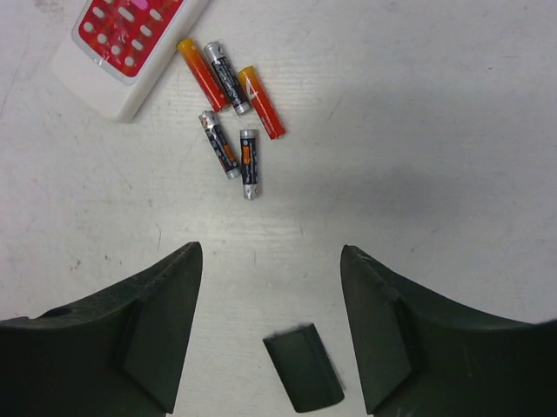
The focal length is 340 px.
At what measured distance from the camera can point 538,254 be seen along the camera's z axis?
0.210m

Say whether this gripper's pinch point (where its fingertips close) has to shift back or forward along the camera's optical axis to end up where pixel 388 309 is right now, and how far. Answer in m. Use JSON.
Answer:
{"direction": "back", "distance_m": 0.061}

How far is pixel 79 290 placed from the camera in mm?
258

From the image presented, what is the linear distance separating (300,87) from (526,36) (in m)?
0.123

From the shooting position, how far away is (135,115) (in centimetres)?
21.7

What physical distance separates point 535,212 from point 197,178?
0.209 meters

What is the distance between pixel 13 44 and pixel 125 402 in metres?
0.240

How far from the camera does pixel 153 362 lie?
3.61 inches

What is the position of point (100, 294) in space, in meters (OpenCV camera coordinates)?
(-0.046, 0.023, 0.089)

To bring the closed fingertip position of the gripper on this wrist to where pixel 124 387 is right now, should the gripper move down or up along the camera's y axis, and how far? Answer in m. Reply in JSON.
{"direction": "down", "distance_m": 0.021}

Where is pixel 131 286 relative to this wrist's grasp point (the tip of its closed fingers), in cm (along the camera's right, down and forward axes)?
(-3.7, 0.3, -5.6)

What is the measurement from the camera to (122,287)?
93 mm

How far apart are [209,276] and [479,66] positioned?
0.691 ft

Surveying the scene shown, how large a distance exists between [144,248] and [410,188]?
0.600 ft

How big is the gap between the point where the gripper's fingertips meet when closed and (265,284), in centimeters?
9.5

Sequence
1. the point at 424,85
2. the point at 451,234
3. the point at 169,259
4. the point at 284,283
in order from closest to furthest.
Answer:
the point at 169,259, the point at 424,85, the point at 451,234, the point at 284,283

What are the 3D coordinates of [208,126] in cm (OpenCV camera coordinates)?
(-4.1, -4.9, 20.5)

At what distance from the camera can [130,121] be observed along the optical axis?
0.218 meters

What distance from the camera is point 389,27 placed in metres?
0.187

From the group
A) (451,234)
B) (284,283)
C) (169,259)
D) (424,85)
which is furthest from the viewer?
(284,283)

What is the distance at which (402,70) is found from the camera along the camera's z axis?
0.192 meters

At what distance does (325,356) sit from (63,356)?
21.8 cm

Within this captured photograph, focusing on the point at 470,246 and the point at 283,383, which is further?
the point at 283,383

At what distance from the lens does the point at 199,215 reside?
9.04 inches

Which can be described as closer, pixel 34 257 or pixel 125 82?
pixel 125 82

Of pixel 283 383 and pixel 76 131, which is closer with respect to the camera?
pixel 76 131

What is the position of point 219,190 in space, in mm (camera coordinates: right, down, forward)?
(-37, -11, 224)
